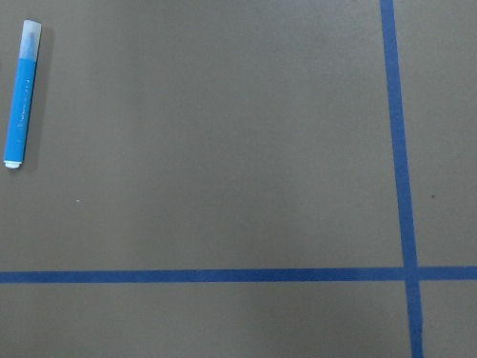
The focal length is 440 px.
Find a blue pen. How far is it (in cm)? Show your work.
Pixel: (30, 31)
Edge pixels: (12, 168), (32, 21)
Size in the image = sqrt((32 - 12)**2 + (168 - 21)**2) = 148 px
True size ~ 13.4 cm
Depth = focal length * true size / size in the image = 440 * 13.4 / 148 = 39.8 cm
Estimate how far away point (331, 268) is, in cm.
34.1
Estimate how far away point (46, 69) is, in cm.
40.2
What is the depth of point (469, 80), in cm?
33.7
